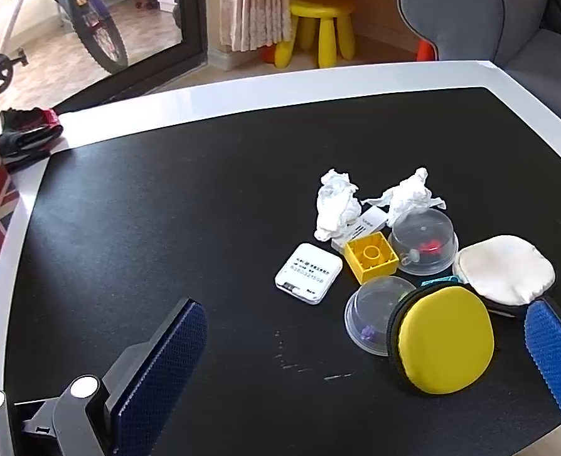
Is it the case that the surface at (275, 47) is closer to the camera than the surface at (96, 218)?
no

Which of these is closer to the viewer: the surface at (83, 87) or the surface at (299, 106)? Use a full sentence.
Comparing the surface at (83, 87) and the surface at (299, 106), the smaller distance from the camera belongs to the surface at (299, 106).

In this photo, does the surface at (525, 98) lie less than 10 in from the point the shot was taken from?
no

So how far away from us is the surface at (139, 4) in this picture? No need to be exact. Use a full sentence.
Along the camera's viewing axis, the surface at (139, 4) is 87 in out.

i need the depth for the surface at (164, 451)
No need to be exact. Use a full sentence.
From the lens, the surface at (164, 451) is about 9 in away.

